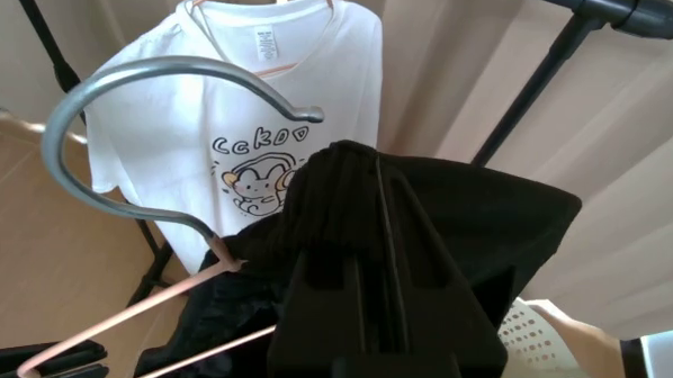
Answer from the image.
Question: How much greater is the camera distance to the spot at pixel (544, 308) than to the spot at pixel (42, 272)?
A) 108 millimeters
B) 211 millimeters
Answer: B)

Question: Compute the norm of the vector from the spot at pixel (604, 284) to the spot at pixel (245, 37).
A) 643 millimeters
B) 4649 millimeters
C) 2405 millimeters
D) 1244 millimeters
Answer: D)

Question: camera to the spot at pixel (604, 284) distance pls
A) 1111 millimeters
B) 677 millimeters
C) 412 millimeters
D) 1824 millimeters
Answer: A)

